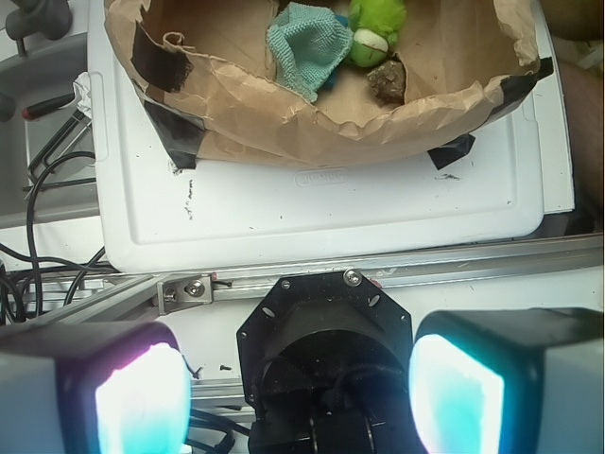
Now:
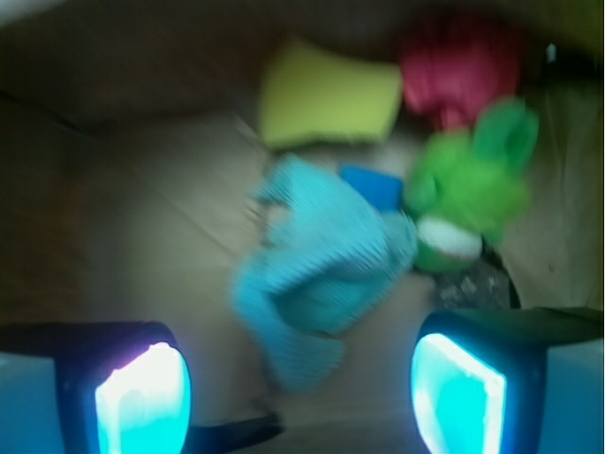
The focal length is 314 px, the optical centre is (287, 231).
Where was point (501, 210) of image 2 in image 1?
[390, 18]
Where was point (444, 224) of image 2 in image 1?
[366, 30]
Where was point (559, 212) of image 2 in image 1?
[439, 46]
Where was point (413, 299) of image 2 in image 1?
[358, 90]
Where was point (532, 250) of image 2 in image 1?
[423, 65]
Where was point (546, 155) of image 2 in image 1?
[432, 16]
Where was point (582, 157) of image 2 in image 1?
[450, 14]
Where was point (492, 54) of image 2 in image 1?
out of view
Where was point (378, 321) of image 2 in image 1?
[338, 101]
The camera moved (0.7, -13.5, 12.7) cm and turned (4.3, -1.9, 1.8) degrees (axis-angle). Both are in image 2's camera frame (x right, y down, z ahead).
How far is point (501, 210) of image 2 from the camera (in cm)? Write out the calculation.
Same point in image 1: (390, 18)
Lens distortion: too large to triangulate
Estimated depth ≈ 10.0 cm
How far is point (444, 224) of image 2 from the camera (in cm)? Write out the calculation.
Same point in image 1: (366, 30)
Lens distortion: too large to triangulate
Estimated depth ≈ 10.9 cm
